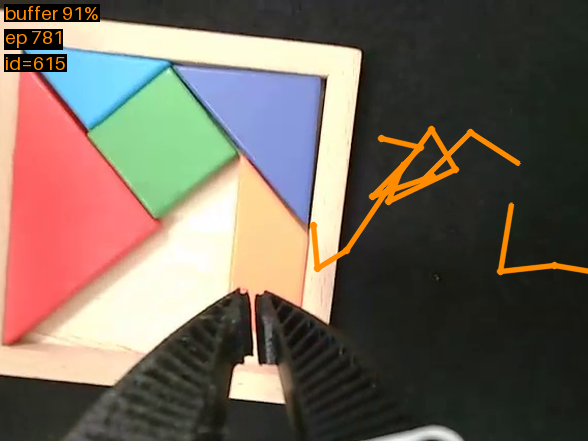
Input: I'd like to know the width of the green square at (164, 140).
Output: 36 mm
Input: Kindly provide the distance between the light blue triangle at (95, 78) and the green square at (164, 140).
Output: 31 mm
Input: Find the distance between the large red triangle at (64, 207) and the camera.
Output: 162 mm
